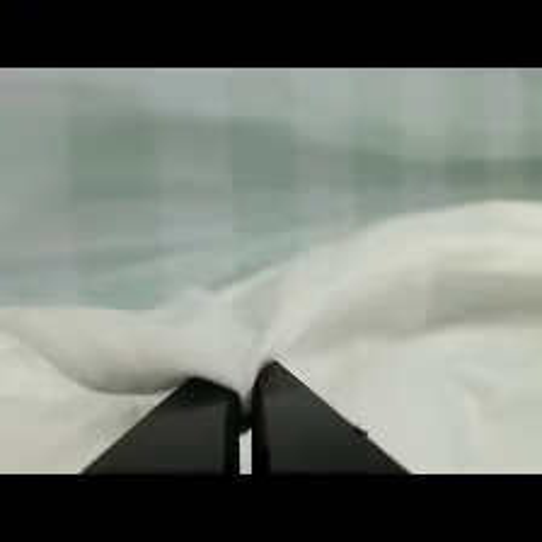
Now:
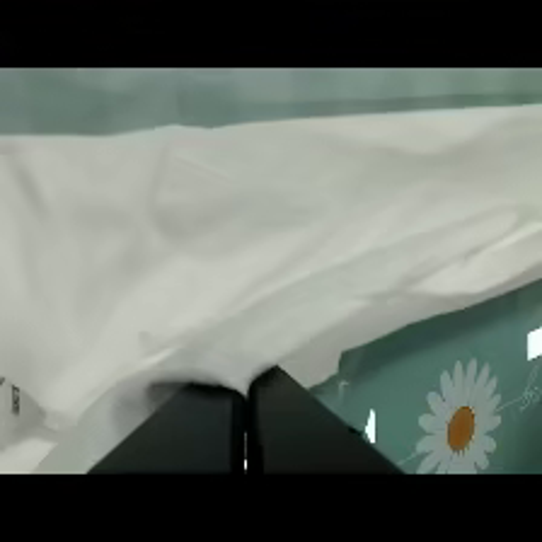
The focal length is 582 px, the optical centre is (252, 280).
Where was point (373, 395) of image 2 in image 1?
out of view
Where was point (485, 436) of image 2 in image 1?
out of view
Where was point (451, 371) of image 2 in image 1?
out of view
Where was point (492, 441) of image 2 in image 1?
out of view
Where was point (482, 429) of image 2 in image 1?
out of view
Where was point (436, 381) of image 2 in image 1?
out of view
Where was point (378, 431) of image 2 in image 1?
out of view
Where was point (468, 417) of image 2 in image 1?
out of view
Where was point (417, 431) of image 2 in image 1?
out of view
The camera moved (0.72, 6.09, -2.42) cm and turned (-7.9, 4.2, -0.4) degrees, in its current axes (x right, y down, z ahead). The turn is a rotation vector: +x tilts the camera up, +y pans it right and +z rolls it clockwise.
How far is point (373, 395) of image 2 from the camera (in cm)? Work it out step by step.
In image 1: out of view, so can't triangulate
Depth by eye ~ 41.9 cm
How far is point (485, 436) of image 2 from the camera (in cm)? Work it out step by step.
In image 1: out of view, so can't triangulate
Depth by eye ~ 51.1 cm
